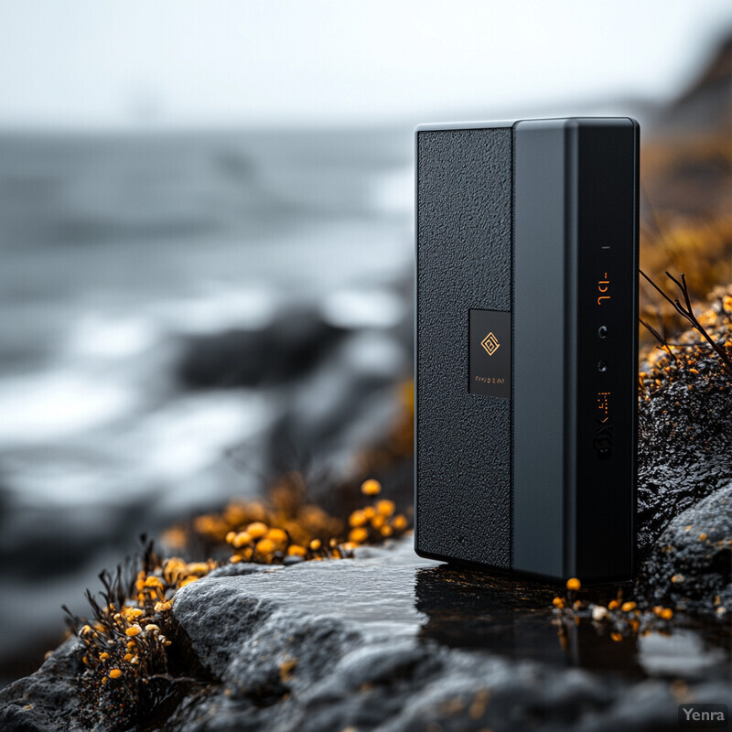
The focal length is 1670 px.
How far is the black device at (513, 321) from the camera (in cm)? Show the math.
Opposite edges: (531, 120), (528, 575)
True size ~ 14.4 cm
Size in the image = sqrt((531 - 528)**2 + (575 - 120)**2) = 455 px
Distance = focal length * true size / size in the image = 1670 * 14.4 / 455 = 52.9 cm
